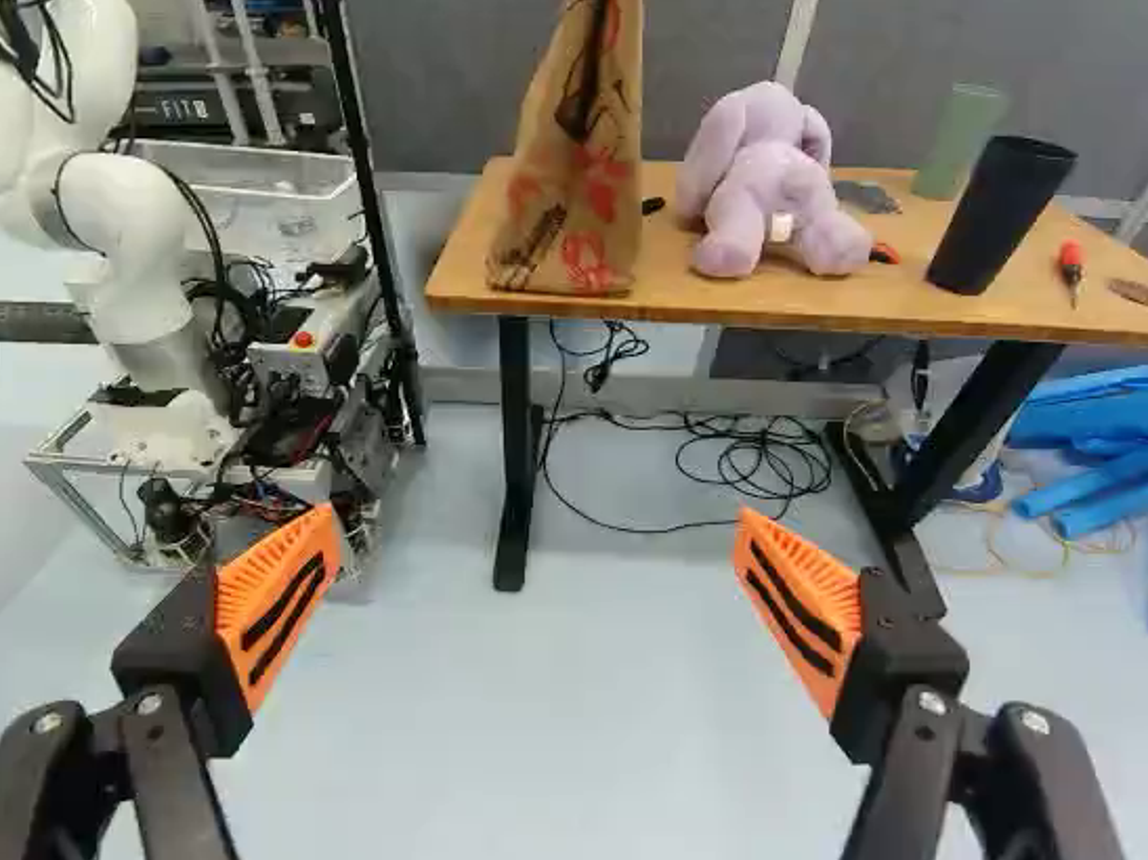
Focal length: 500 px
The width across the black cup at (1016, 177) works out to 8 centimeters.
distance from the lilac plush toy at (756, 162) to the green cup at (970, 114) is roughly 48 centimeters
